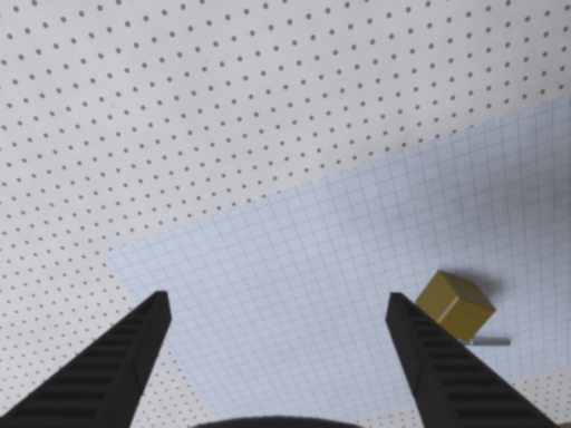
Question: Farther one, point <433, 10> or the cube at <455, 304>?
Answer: the cube at <455, 304>

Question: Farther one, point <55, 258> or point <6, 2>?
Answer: point <55, 258>

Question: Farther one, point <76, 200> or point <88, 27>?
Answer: point <76, 200>

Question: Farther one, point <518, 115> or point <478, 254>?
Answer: point <478, 254>

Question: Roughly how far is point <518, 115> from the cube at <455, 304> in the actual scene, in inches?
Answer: about 4.9 inches

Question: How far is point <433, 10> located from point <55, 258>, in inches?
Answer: about 11.1 inches

